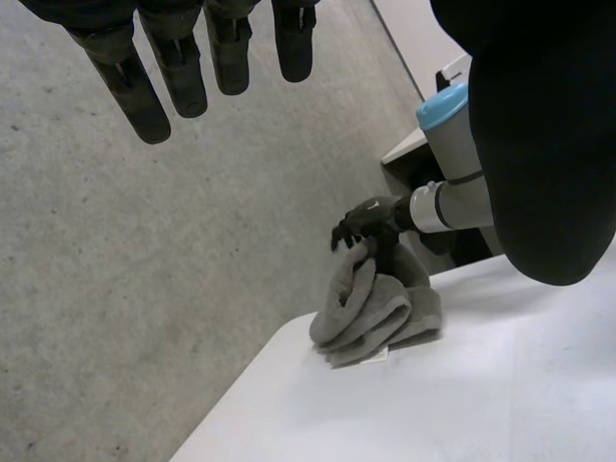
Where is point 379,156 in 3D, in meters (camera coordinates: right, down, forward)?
(0.311, -0.325, 1.723)

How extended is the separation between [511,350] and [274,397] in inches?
14.56

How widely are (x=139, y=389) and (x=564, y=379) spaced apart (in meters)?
0.606

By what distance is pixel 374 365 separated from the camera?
1.835ft

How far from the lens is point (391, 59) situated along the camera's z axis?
2363mm

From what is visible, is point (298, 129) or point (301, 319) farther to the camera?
point (298, 129)

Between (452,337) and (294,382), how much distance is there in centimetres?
26.8

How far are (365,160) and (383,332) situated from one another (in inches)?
44.55

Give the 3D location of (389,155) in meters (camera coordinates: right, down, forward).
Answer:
(0.352, -0.327, 1.711)

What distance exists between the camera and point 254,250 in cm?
96.3

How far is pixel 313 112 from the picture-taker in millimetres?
1412

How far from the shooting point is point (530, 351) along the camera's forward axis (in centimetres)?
42.0

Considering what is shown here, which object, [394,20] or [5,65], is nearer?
[5,65]

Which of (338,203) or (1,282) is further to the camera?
(338,203)

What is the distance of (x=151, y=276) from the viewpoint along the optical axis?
0.736 m

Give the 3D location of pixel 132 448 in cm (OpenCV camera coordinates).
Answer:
(-27.6, 34.2, 61.3)

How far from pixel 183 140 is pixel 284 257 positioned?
381 mm

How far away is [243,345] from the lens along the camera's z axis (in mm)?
842

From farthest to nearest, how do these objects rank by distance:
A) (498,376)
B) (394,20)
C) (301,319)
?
(394,20) → (301,319) → (498,376)

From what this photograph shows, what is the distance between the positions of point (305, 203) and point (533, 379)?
869 mm

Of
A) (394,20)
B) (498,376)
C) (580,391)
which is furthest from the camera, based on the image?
(394,20)

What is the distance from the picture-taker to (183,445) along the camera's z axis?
26.03 inches

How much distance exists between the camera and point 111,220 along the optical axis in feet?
2.336
